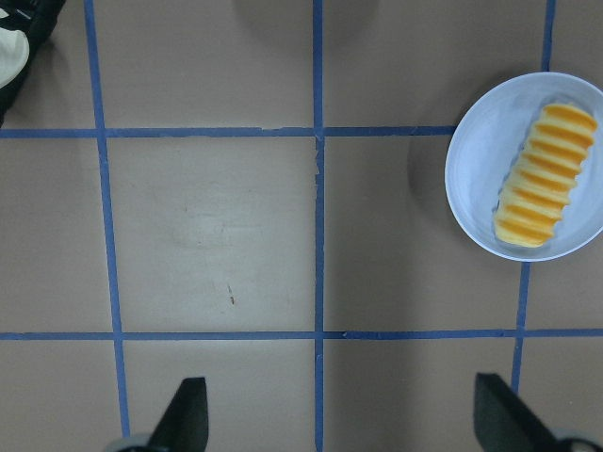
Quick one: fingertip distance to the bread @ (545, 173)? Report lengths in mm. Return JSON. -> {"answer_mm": 384}
